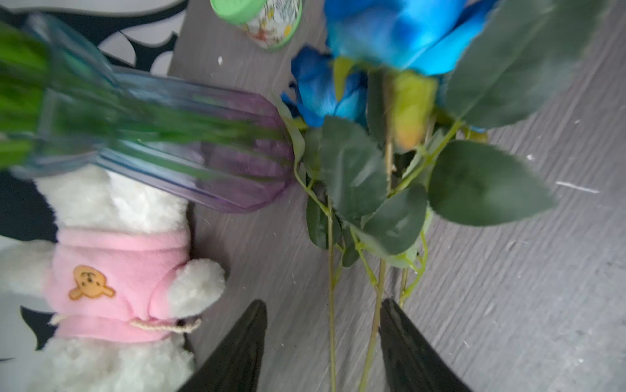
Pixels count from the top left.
How deep is the purple vase at [244, 159] relative to the fingertips, in the gripper's pointing direction? Tell me briefly. Roughly 7.8 centimetres ahead of the tips.
Can you see if the purple vase at [244, 159] is left of the fingertips? Return a boolean. true
In the wrist camera, up or down from the end effector centerline, how far is the purple vase at [244, 159]? Tell me briefly. Around 3.8 centimetres up, I think.
